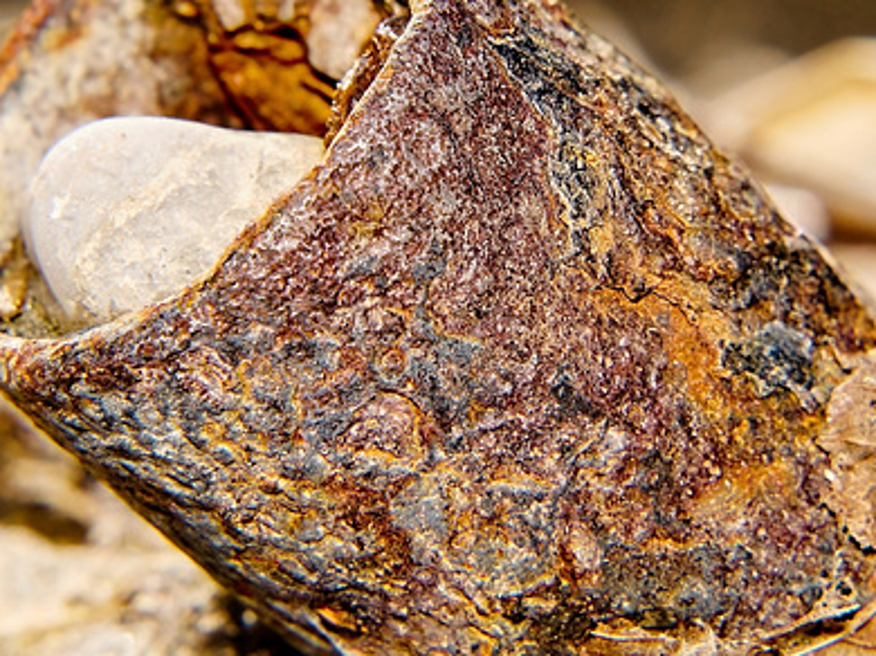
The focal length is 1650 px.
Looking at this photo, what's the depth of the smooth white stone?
3.7 in
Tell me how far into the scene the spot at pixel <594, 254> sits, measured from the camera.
3.6 in
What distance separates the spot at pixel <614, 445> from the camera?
3.7 in
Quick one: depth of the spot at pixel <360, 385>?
3.5 in
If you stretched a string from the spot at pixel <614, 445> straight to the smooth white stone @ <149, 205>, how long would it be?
1.2 in
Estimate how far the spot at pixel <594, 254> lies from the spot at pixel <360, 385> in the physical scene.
0.6 in
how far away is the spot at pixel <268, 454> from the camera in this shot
3.5 in
